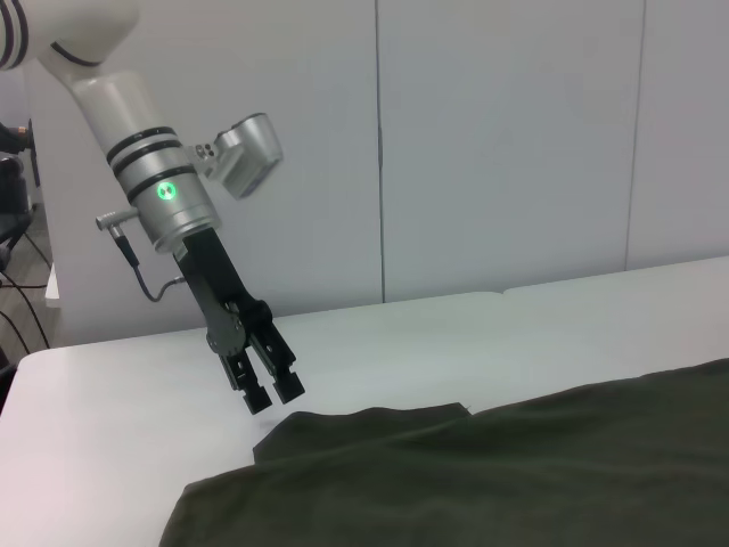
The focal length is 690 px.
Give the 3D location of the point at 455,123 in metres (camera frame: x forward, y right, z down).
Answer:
(0.913, 0.111, -0.201)

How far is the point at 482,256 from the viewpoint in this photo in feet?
3.222

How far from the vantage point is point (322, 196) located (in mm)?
887

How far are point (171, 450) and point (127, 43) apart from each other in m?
0.460

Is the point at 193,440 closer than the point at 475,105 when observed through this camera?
Yes

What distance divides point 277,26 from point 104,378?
44.3cm

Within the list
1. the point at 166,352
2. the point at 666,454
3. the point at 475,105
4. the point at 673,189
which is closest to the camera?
the point at 666,454

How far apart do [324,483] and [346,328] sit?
34.6 centimetres

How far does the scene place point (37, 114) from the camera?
2.547 ft

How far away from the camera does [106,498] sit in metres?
0.521

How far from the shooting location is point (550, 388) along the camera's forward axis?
0.661m

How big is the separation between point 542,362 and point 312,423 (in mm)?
257

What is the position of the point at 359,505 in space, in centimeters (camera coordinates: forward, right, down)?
(48.3, -0.8, 16.0)

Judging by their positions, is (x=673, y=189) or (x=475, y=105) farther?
(x=673, y=189)

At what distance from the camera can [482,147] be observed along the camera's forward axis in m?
0.935

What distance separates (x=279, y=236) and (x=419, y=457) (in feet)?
1.401

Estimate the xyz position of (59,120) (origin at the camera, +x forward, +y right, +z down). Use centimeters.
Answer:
(78.0, -34.8, -17.4)

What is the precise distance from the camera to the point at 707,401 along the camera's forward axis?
2.019 feet

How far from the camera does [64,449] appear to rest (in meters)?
0.588

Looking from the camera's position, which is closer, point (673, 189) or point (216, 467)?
point (216, 467)

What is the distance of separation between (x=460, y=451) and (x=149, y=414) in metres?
0.295

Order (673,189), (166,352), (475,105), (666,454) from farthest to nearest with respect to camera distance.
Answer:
1. (673,189)
2. (475,105)
3. (166,352)
4. (666,454)

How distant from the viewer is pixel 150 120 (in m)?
0.541
